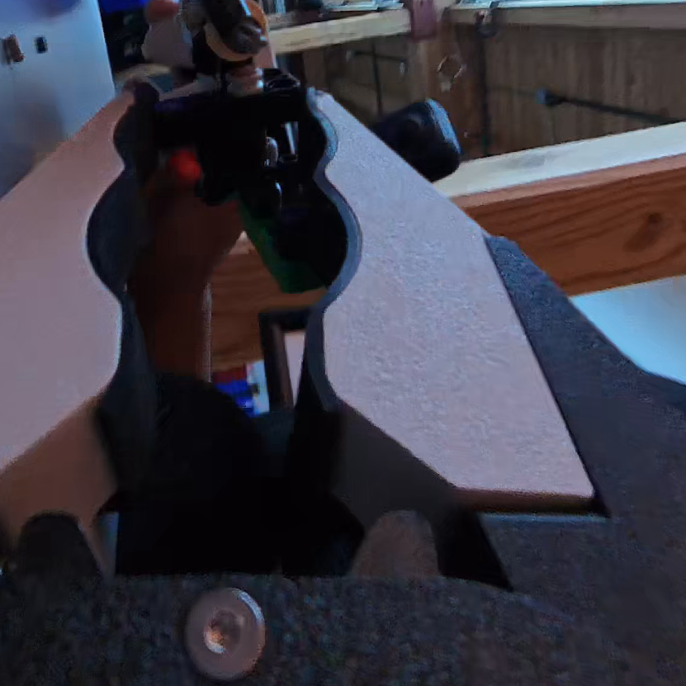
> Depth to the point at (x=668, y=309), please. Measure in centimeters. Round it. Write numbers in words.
Three hundred thirty-four centimetres
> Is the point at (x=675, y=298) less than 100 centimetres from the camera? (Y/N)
N
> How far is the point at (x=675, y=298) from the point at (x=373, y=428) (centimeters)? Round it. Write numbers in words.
Three hundred sixty-six centimetres
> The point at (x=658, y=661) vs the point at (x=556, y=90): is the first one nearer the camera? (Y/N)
Y
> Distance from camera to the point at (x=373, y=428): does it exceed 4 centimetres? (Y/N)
Y
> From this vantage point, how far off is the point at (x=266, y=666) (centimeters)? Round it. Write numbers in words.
Six centimetres
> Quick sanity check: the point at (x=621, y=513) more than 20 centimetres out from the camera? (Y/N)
N
